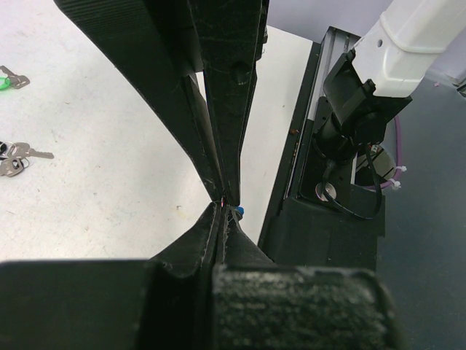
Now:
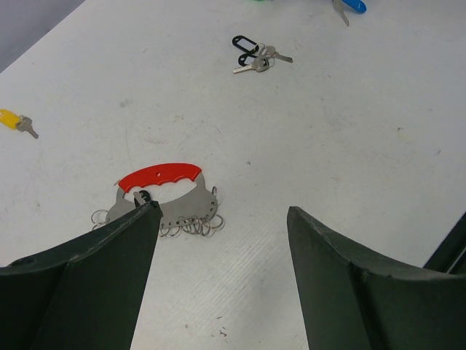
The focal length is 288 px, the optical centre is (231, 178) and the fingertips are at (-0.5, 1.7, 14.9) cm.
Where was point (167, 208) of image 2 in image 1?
out of view
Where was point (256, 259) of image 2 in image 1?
out of view
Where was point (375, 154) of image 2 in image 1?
[160, 241]
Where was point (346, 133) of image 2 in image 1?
[127, 225]
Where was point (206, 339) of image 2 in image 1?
out of view
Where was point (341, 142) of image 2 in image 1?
[124, 237]
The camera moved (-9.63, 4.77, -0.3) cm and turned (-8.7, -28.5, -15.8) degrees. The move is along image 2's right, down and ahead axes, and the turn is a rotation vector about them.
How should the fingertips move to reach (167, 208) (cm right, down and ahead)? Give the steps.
In image 1: out of view, so can't triangulate
Depth by eye ≈ 37.0 cm
Right of the camera = (x - centre x) · depth / focal length = (167 - 231) · 37.0 / 288 = -8.2 cm
Down from the camera = (y - centre y) · depth / focal length = (208 - 178) · 37.0 / 288 = 3.9 cm
From the fingertips = (right, down, depth) - fingertips = (-8.2, 3.9, 37.0) - (-0.5, 1.7, 14.9) = (-7.7, 2.2, 22.1) cm
Is that point where the fingertips would close? no
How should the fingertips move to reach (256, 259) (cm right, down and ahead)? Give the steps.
In image 1: out of view, so can't triangulate
Depth by eye ≈ 33.0 cm
Right of the camera = (x - centre x) · depth / focal length = (256 - 231) · 33.0 / 288 = 2.9 cm
Down from the camera = (y - centre y) · depth / focal length = (259 - 178) · 33.0 / 288 = 9.3 cm
From the fingertips = (right, down, depth) - fingertips = (2.9, 9.3, 33.0) - (-0.5, 1.7, 14.9) = (3.4, 7.6, 18.1) cm
Is that point where the fingertips would close? no
